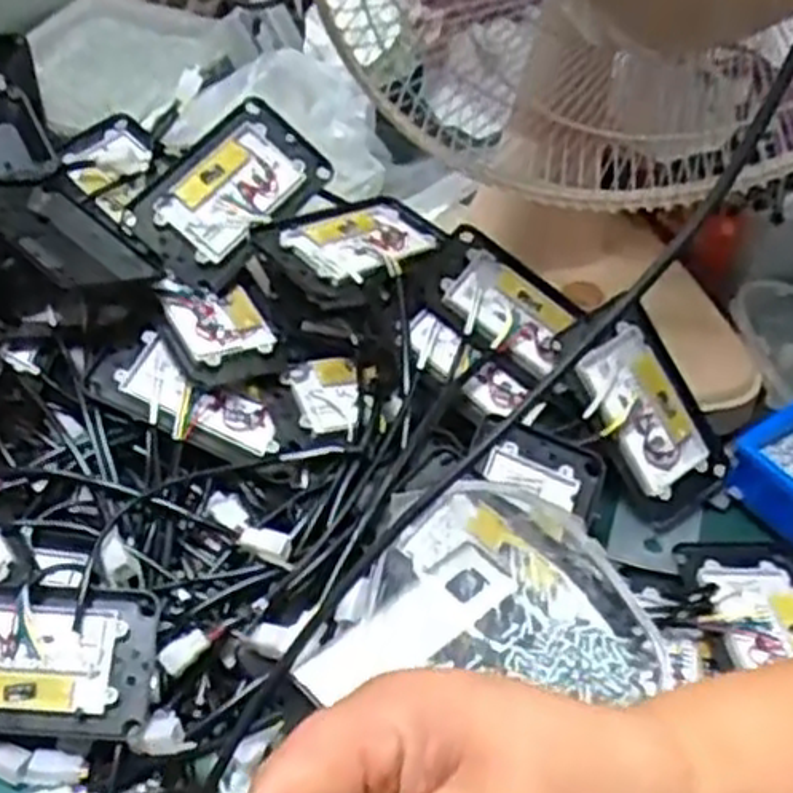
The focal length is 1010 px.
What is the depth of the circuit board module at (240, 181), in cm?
75.1
